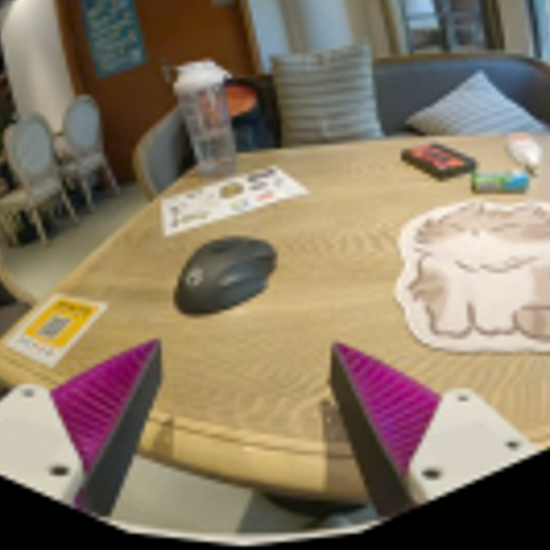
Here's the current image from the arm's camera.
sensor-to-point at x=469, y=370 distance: 0.222 m
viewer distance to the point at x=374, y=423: 0.100 m
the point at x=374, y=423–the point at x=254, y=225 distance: 0.393 m
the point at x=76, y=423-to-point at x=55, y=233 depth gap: 2.791 m
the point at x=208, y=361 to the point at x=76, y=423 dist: 0.198 m
